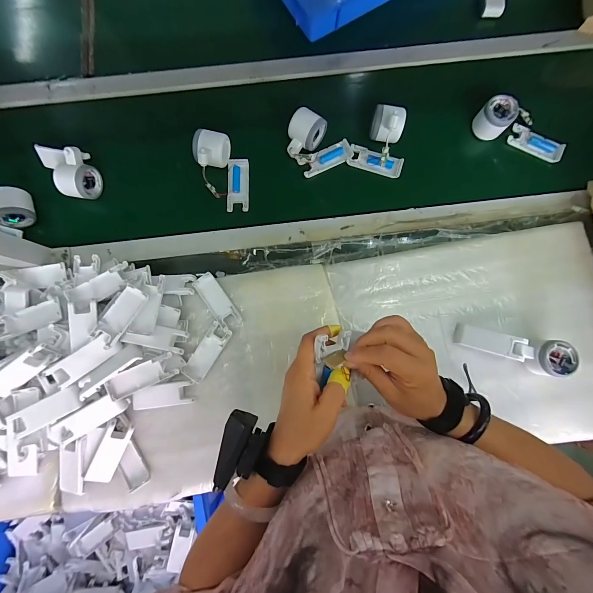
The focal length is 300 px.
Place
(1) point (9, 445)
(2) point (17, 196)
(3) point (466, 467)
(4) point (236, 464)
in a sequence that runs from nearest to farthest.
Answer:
(3) point (466, 467), (4) point (236, 464), (1) point (9, 445), (2) point (17, 196)

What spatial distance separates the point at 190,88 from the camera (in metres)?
0.60

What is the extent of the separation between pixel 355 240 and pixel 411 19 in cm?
51.5

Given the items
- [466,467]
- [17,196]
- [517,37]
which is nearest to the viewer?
[466,467]

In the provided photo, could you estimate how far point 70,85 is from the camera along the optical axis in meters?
0.59

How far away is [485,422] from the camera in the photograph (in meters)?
0.32

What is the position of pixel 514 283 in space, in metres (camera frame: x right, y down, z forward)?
(0.394, -0.024, 0.537)

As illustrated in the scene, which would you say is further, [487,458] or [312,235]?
[312,235]

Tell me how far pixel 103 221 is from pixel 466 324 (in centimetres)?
74.3

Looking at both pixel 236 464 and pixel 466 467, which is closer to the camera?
pixel 466 467

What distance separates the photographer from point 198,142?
0.53m

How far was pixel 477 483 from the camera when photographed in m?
0.25

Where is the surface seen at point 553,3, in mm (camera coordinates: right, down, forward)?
(507, -578, 586)

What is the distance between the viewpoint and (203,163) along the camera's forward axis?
52.0 cm

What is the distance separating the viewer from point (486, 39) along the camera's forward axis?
60.3 centimetres

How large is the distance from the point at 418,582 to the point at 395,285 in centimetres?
42.0

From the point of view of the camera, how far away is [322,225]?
561 millimetres

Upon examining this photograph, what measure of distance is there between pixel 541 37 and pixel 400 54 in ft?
0.89

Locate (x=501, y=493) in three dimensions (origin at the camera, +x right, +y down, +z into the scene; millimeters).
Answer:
(160, 155, 233)

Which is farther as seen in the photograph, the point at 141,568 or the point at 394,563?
the point at 141,568

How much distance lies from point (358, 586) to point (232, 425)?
162 mm

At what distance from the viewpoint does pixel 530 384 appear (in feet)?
1.69

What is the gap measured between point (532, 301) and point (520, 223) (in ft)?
0.47
